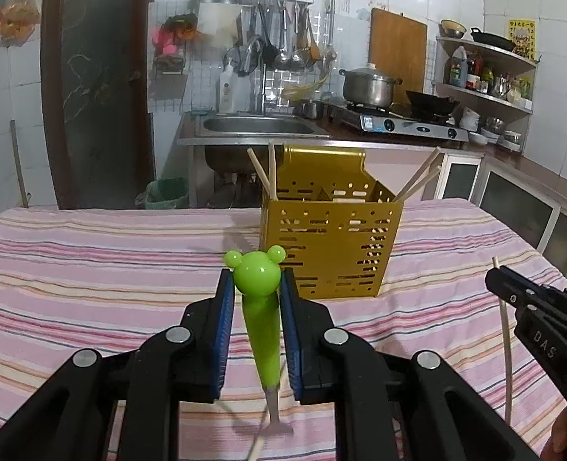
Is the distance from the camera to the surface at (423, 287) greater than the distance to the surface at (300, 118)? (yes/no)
no
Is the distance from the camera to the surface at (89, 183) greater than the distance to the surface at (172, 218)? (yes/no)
yes
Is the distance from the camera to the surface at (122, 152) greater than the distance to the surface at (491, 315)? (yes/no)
yes
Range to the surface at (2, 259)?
30.5 cm
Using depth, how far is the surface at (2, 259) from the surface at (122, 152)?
133.1 cm
